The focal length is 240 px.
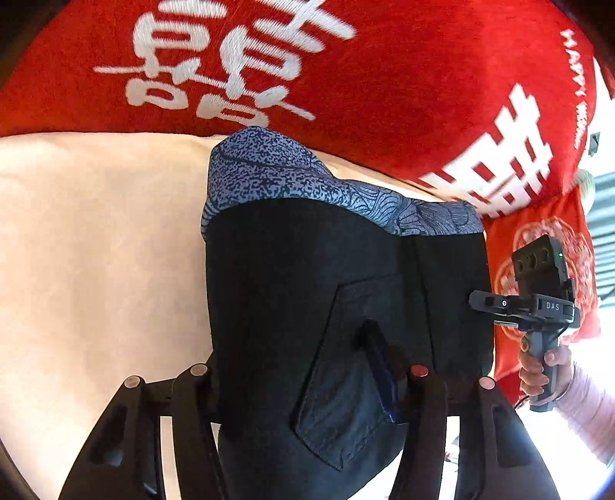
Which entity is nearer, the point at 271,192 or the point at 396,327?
the point at 271,192

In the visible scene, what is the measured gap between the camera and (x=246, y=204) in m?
0.094

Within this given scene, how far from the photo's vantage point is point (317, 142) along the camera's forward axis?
22.1 cm

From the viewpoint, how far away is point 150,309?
14.9cm

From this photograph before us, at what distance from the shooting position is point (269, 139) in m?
0.102

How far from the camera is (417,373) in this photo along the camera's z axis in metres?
0.072

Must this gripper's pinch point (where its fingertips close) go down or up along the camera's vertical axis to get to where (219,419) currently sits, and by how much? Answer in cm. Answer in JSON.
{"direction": "down", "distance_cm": 2.7}

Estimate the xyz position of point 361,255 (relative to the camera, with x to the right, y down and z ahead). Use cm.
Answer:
(2.8, -0.3, 12.1)

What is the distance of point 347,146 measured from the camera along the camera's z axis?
0.229 m

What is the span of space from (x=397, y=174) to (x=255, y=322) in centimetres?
27.6

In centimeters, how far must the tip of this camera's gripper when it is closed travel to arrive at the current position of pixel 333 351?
3.5

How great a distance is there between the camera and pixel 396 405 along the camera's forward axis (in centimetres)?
6.4

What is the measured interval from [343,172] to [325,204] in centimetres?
16.1

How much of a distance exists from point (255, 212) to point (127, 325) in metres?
0.141

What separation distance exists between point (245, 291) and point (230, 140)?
73 mm

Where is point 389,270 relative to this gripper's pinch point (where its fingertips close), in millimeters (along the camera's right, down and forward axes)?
(50, -29, 9)

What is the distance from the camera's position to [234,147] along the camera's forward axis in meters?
0.100

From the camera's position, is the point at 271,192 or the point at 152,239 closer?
the point at 271,192

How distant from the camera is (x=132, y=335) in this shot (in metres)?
0.137

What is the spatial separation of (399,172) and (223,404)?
30.5 centimetres

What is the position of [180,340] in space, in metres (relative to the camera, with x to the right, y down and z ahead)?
(-0.102, 0.063, 0.161)

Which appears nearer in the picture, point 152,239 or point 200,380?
point 200,380

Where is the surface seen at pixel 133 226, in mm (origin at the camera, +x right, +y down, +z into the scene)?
(-138, -28, 147)

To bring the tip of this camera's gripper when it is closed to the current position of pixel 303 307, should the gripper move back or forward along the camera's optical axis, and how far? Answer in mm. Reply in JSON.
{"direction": "back", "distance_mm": 36}
